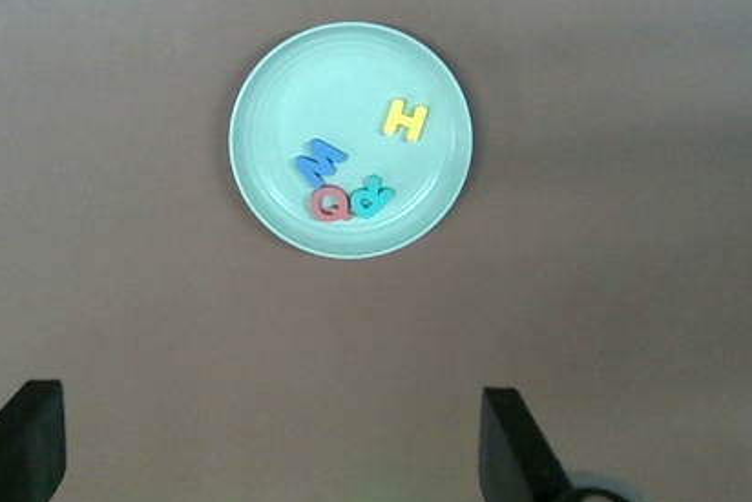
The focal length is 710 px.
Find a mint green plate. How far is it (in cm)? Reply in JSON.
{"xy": [327, 83], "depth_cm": 59.3}
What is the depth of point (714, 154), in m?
0.61
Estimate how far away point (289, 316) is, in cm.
64.7
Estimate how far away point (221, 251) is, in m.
0.63
